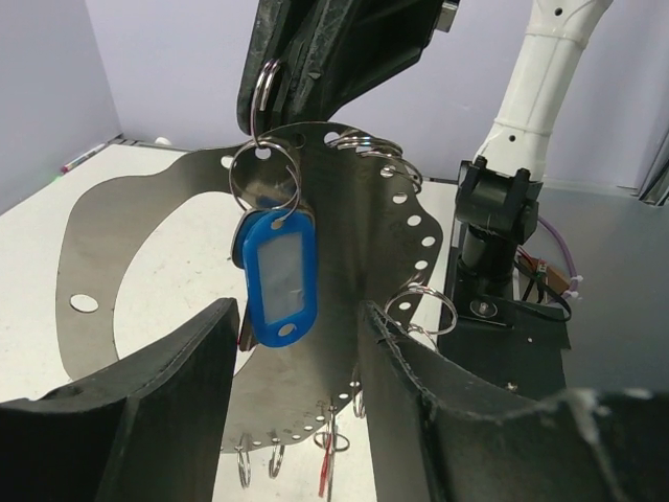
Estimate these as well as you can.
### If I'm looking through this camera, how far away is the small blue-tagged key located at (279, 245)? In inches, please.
About 4.8 in

